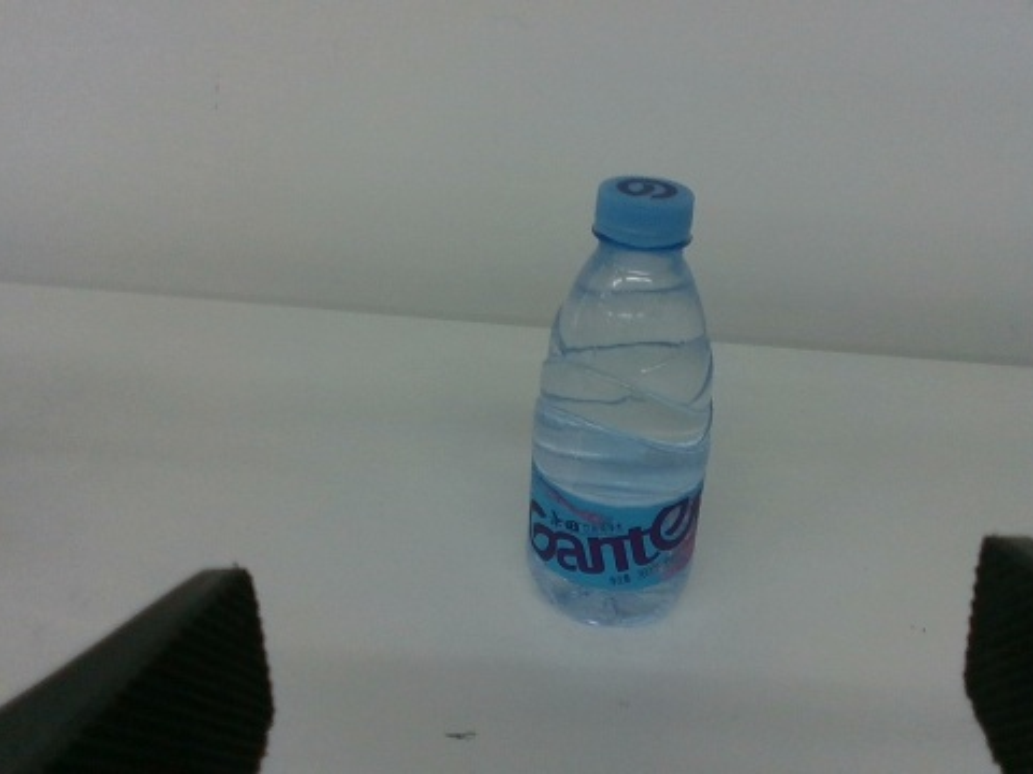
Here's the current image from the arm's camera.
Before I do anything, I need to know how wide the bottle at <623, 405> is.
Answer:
About 2.4 inches.
